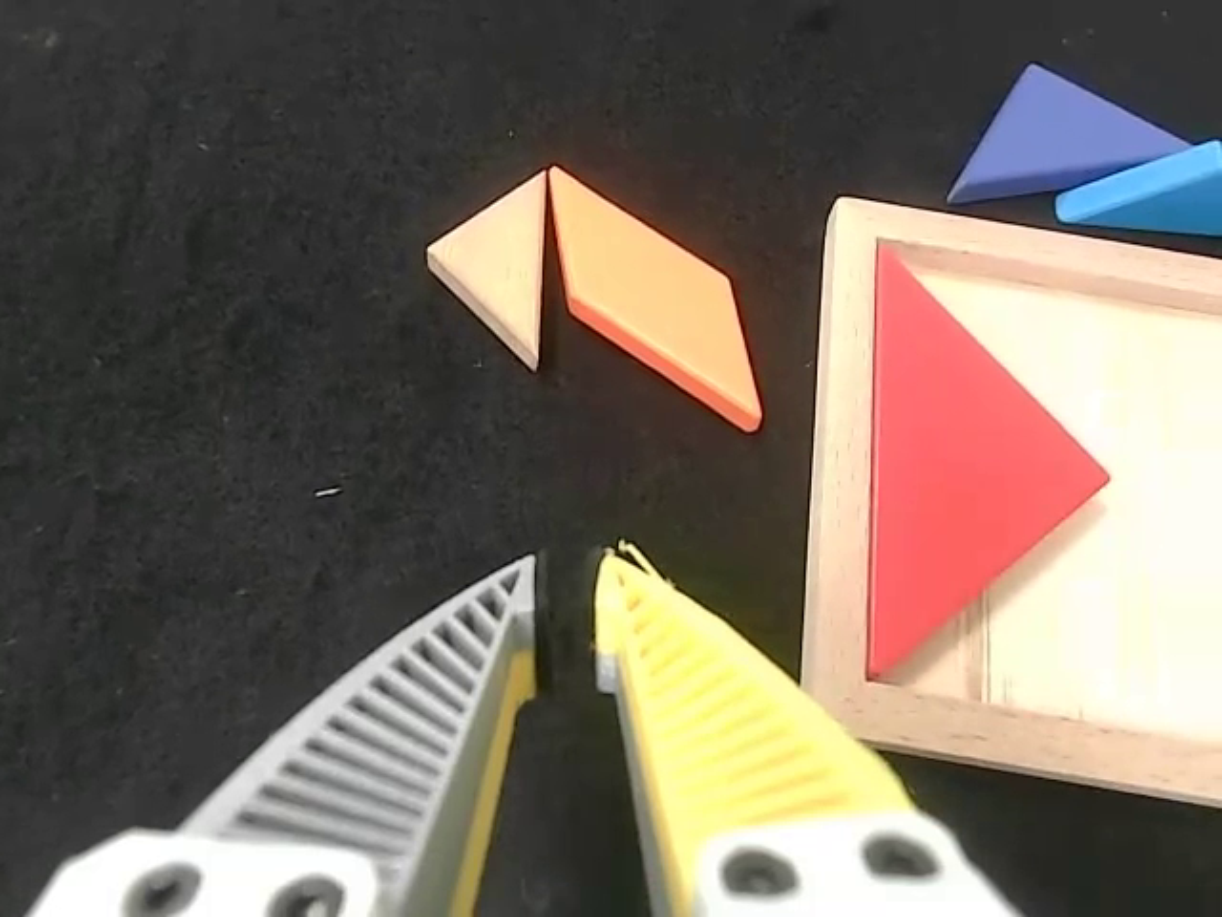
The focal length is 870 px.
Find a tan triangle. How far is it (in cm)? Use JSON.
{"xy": [489, 258], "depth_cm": 18.8}
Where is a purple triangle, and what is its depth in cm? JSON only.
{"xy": [1054, 138], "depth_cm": 20.8}
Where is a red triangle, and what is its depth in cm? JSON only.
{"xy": [978, 469], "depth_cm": 17.7}
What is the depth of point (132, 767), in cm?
15.0
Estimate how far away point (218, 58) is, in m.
0.212
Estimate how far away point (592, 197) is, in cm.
19.3
